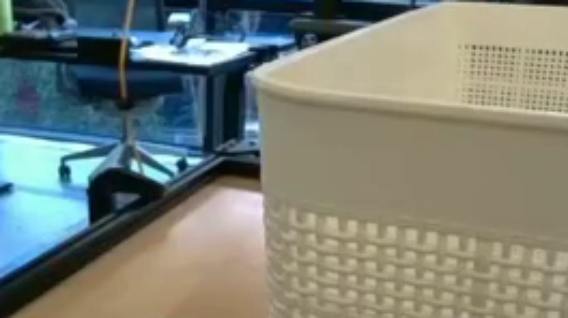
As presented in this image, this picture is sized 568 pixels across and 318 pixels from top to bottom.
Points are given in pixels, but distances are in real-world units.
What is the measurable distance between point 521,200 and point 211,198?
0.62m

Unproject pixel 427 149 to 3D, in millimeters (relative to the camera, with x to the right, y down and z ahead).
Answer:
(25, -1, 126)

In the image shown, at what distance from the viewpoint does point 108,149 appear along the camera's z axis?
3.74 meters

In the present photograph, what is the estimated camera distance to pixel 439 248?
0.438ft

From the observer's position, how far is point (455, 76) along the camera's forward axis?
16.92 inches

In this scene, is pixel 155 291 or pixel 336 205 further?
pixel 155 291

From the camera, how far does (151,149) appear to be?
3.80m

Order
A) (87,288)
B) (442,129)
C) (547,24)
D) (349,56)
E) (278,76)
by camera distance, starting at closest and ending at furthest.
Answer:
(442,129), (278,76), (349,56), (547,24), (87,288)

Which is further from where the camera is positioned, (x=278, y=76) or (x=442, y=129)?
(x=278, y=76)

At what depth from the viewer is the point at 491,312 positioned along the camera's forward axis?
0.441 ft

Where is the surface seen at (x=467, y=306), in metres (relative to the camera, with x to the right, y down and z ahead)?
(0.036, 0.029, 0.136)

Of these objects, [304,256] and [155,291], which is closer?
[304,256]

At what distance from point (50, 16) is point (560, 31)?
2523 millimetres

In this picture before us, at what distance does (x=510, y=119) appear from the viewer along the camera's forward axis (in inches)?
4.69

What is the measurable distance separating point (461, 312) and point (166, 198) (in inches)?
22.93

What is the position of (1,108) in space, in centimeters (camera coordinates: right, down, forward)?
(-161.8, -28.6, 392.9)

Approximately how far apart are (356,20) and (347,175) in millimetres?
1137

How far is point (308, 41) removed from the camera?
3.835 feet

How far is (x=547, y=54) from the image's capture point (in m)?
0.43

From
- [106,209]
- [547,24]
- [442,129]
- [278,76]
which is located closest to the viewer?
[442,129]

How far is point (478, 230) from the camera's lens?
12.9 cm

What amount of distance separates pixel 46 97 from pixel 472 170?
397.3 cm
